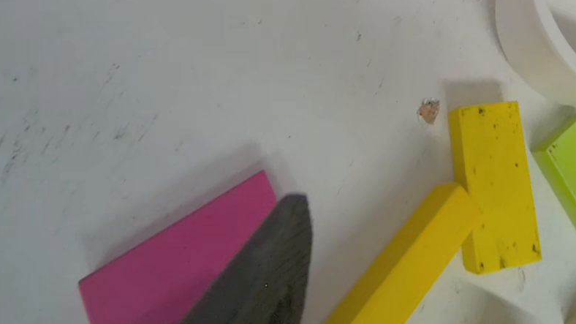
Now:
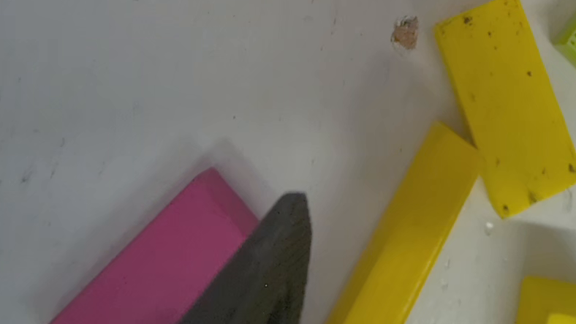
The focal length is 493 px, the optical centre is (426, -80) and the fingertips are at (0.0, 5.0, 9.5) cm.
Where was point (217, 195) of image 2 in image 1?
[262, 194]
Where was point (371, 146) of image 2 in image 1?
[386, 189]
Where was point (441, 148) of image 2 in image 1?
[453, 197]
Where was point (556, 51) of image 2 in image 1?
[533, 157]
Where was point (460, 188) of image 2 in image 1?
[461, 231]
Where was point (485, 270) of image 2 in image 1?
[449, 322]
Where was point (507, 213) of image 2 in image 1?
[481, 272]
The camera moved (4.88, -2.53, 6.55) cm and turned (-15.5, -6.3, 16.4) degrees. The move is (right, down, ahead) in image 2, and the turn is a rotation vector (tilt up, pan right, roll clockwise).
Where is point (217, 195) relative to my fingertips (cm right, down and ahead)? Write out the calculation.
In image 1: (262, 194)
Lens distortion: small
Corrected for the turn = (262, 194) rotated by (15.5, 6.3, -16.4) degrees = (389, 59)
Shift in x = 389 - 217 = 172 px
Pixels from centre = 389 - 426 = -37 px
Depth = (focal length * move right - pixels from centre * move ahead) / shift = (493 * 4.88 - (-37) * 6.55) / 172 = (2405.84 - (-242.35)) / 172 = 2648.19 / 172 = 15.4 cm
Right of the camera: about -6.6 cm
Down from the camera: about 8.1 cm
Offset = (right, down, depth) - fingertips = (-6.6, 8.1, 15.4) - (0.0, 5.0, 9.5) = (-6.6, 3.1, 5.9) cm
Is that point where the fingertips would close? no
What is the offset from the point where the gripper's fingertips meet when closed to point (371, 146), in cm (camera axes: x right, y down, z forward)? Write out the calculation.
In image 1: (386, 189)
Lens distortion: small
Corrected for the turn = (386, 189) rotated by (15.5, 6.3, -16.4) degrees = (493, 30)
Shift in x = 493 - 371 = 122 px
Pixels from centre = 493 - 426 = 67 px
Depth = (focal length * move right - pixels from centre * move ahead) / shift = (493 * 4.88 - 67 * 6.55) / 122 = (2405.84 - 438.85) / 122 = 1966.99 / 122 = 16.1 cm
Right of the camera: about -1.8 cm
Down from the camera: about 6.9 cm
Offset = (right, down, depth) - fingertips = (-1.8, 6.9, 16.1) - (0.0, 5.0, 9.5) = (-1.8, 1.9, 6.6) cm
Is that point where the fingertips would close? no
